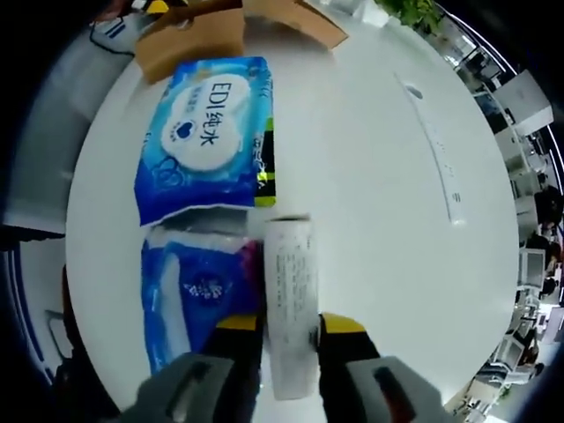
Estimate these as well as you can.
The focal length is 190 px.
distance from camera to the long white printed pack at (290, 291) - 9.0 cm
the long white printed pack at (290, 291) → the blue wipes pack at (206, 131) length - 13.0 cm
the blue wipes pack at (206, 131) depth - 12.1 cm
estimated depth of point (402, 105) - 20.6 cm
